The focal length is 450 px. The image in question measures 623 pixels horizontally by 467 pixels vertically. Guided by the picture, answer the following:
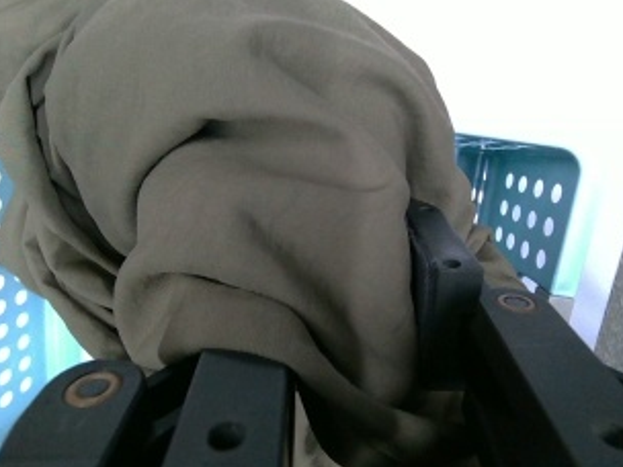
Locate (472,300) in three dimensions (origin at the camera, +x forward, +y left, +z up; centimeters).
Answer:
(7.6, -2.8, -1.2)

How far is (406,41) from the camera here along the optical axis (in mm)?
240

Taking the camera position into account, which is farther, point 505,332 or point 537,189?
point 537,189

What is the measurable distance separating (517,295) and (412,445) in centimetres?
3.2

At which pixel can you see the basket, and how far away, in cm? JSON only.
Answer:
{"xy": [519, 207], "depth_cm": 21.9}

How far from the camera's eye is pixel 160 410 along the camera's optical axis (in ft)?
0.23

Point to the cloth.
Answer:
(232,189)

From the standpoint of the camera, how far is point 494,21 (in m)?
0.23

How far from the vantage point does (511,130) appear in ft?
0.81

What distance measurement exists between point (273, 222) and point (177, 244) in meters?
0.02

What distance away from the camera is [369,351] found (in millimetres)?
76

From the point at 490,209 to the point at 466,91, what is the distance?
0.07 m

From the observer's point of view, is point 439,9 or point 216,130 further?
point 439,9

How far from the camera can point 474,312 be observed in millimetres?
77

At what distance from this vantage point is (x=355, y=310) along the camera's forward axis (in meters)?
0.07

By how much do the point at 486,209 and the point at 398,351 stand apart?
0.644 ft

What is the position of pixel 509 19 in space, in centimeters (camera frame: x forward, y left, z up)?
(23.5, -10.7, 11.6)

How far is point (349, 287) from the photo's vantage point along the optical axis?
7.5 centimetres

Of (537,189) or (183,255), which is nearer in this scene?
(183,255)
